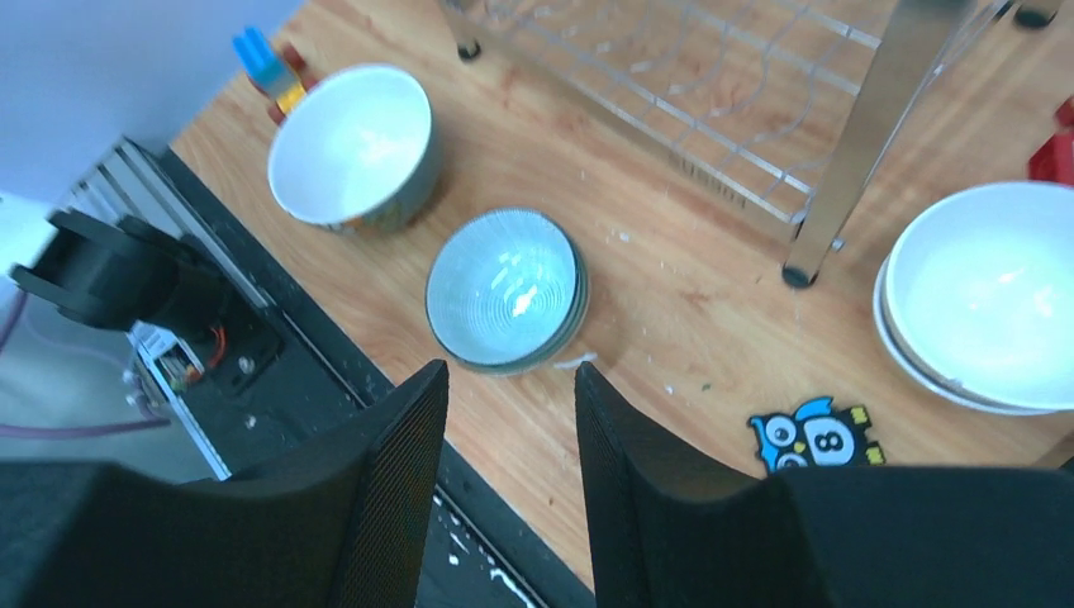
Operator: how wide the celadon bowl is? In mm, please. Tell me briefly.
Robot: Somewhere near 112 millimeters.
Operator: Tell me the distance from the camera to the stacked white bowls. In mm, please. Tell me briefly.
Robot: Roughly 308 millimeters from the viewpoint.
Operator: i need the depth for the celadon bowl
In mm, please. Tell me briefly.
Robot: 393 millimeters, roughly.
